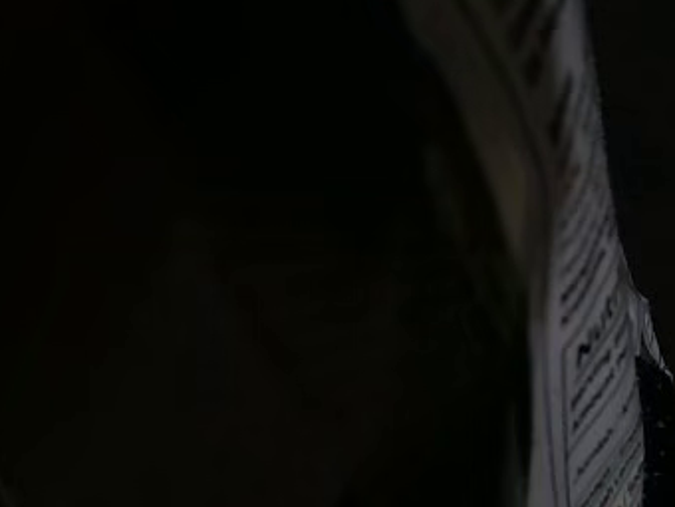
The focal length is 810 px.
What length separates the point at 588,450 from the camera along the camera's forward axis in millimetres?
65

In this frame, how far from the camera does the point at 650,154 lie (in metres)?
0.312

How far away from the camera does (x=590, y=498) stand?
0.065 metres

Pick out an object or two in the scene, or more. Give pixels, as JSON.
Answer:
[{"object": "pale printed strip", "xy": [560, 273]}]

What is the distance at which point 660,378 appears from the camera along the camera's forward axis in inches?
2.98

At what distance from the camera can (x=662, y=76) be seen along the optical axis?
305mm

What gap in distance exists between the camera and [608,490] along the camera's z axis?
6.6 cm

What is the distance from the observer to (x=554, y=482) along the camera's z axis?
6.4 centimetres

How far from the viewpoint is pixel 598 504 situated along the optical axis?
0.065m
